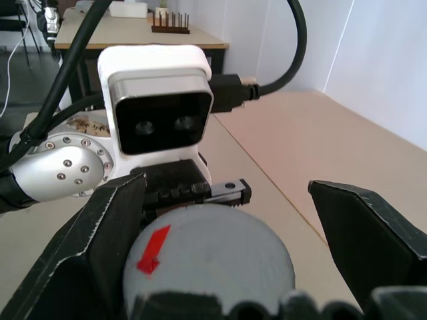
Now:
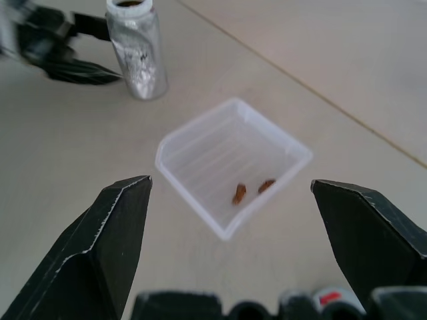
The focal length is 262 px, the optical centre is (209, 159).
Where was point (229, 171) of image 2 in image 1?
out of view
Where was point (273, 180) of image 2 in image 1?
out of view
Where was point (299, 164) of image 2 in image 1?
out of view
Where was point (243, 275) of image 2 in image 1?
out of view
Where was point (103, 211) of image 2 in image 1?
on the gripper
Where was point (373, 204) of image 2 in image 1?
on the gripper
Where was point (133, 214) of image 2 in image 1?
on the gripper
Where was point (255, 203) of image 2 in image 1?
out of view
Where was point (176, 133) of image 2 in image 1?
out of view
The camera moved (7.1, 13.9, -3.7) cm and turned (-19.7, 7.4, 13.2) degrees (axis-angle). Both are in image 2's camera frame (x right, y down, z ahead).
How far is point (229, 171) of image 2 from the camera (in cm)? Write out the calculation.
Same point in image 1: out of view, so can't triangulate
Estimated depth ≈ 26.5 cm
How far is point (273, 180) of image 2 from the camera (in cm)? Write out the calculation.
Same point in image 1: out of view, so can't triangulate
Estimated depth ≈ 25.7 cm
